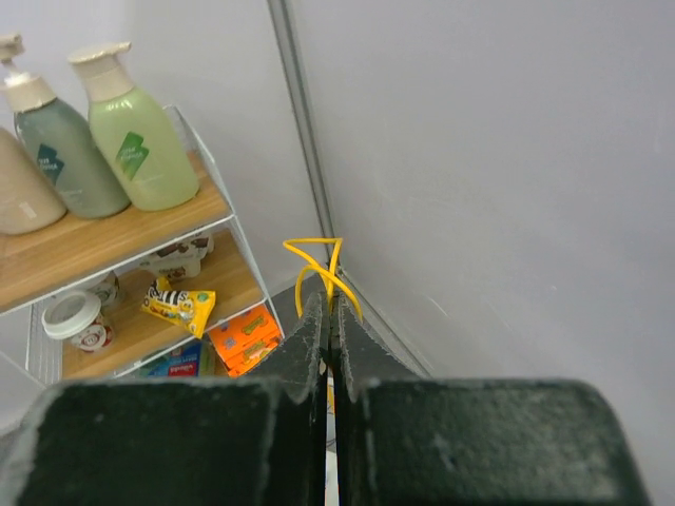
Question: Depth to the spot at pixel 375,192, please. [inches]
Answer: 25.9 inches

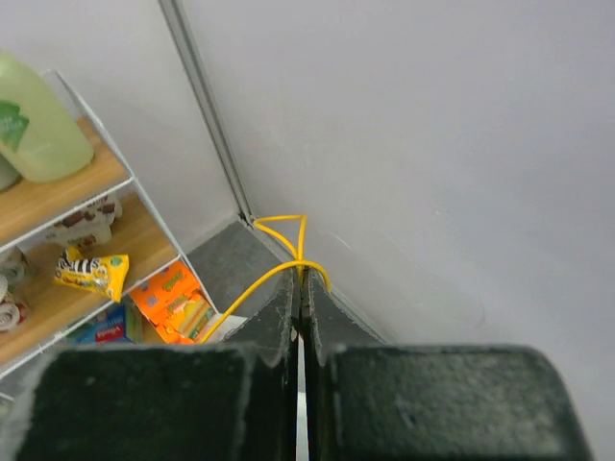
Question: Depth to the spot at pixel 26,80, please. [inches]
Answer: 15.0 inches

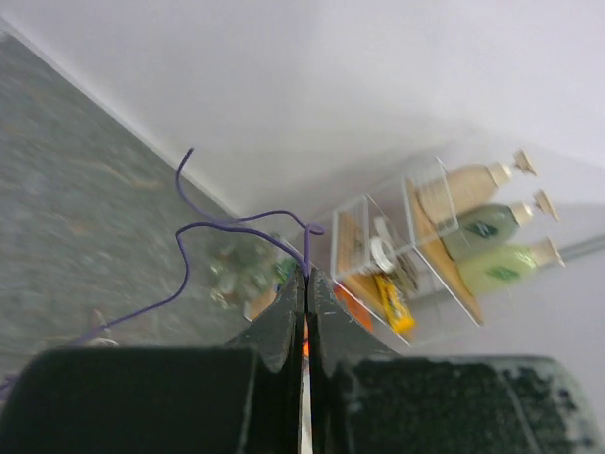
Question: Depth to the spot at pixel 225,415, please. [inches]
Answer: 1.2 inches

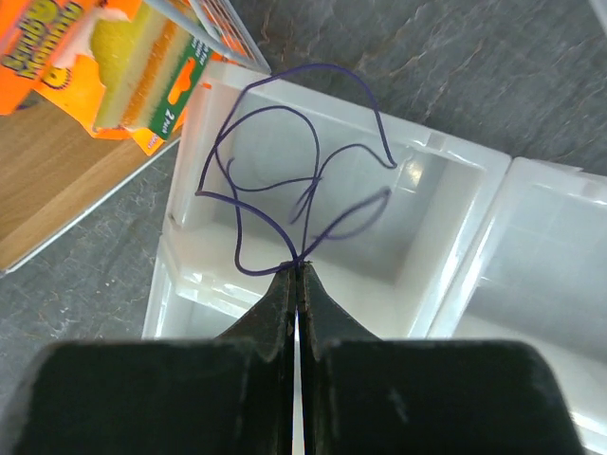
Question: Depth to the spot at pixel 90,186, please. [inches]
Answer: 11.3 inches

